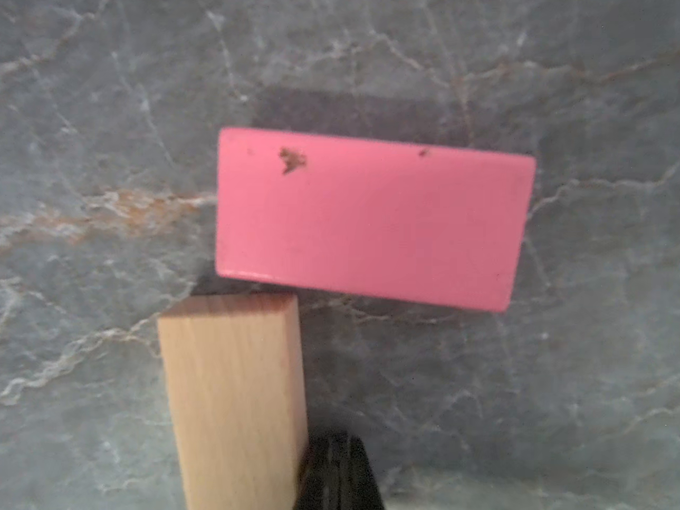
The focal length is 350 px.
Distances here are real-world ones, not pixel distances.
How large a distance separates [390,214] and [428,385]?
0.05 m

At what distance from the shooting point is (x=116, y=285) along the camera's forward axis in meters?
0.09

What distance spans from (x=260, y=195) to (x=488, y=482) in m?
0.09

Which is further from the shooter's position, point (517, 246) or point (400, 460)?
point (400, 460)

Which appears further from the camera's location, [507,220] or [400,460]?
[400,460]

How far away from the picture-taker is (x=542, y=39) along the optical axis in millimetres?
76

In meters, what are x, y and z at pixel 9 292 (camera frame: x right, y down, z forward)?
(-0.090, 0.010, 0.094)

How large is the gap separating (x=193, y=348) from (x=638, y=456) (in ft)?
0.37

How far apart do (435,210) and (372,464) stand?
68mm

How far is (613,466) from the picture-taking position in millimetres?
91

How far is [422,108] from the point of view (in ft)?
0.26

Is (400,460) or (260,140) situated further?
(400,460)

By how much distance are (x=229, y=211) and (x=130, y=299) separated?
4.3cm

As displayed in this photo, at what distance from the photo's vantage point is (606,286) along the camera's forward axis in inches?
3.29

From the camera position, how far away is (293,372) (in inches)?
3.21

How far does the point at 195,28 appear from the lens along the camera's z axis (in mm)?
79

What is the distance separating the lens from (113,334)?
0.309 feet

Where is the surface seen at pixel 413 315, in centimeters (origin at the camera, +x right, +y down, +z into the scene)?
(1.8, 1.4, 8.8)

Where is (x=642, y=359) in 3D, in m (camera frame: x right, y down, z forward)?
(0.072, 0.024, 0.086)

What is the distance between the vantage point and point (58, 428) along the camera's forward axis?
0.10 m
